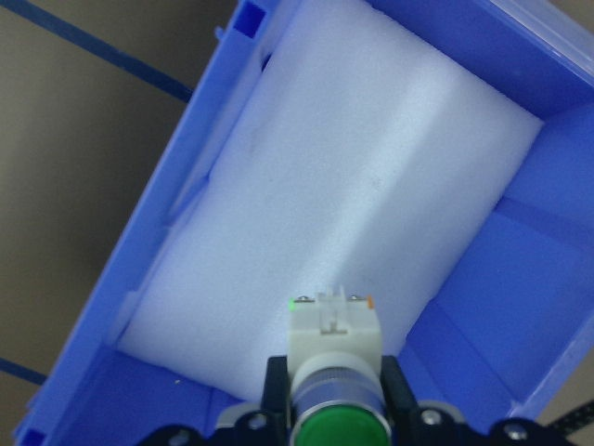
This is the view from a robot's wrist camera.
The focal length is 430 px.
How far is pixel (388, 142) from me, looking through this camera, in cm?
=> It's roughly 27.9cm from the lens.
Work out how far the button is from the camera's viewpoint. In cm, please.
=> Somewhere near 13.3cm.
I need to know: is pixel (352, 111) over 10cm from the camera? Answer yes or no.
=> Yes
